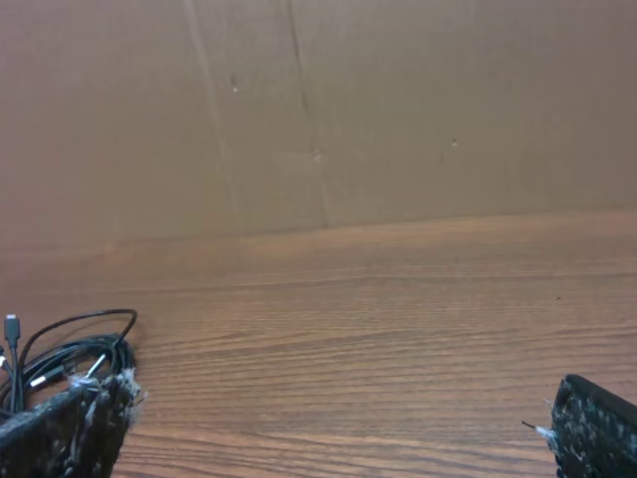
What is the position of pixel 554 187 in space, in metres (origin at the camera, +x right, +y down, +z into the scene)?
(0.315, -0.068, 0.553)

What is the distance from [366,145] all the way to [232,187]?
0.216 meters

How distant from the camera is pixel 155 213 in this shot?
0.715m

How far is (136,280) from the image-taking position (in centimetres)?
61.3

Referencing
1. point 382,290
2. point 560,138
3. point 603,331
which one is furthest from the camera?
point 560,138

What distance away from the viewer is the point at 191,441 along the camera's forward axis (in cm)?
33.5

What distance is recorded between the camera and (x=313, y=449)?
12.05 inches

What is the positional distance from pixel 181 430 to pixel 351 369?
14.4cm

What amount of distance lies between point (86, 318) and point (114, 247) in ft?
0.776

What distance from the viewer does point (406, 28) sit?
1.692 feet

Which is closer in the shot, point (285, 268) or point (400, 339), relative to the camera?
point (400, 339)

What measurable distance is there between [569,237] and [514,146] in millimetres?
135

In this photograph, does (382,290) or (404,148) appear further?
(404,148)

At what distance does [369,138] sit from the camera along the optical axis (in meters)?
0.583

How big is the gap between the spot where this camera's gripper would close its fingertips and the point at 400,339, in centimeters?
31.3

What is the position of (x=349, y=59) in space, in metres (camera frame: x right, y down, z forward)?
(0.041, -0.230, 0.546)

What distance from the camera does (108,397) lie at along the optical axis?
0.088 m

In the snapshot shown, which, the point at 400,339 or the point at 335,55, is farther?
the point at 335,55

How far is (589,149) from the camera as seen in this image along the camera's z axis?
0.524 m

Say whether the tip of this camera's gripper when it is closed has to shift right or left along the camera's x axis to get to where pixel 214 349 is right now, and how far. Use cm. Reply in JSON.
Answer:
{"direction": "left", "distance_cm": 10.9}

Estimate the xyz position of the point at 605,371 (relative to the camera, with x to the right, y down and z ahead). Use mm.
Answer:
(220, 101, 314)

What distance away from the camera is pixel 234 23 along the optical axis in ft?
1.837

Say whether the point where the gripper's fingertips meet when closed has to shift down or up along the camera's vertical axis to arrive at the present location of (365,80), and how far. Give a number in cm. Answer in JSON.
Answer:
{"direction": "up", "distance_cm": 24.0}

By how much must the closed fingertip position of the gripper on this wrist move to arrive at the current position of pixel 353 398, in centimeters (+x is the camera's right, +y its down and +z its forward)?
(2.2, 9.2, 24.6)

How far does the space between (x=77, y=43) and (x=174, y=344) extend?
0.457 meters

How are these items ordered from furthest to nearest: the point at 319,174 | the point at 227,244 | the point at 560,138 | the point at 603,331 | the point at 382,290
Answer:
the point at 227,244 > the point at 319,174 > the point at 560,138 > the point at 382,290 > the point at 603,331

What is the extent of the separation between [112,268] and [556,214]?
2.120ft
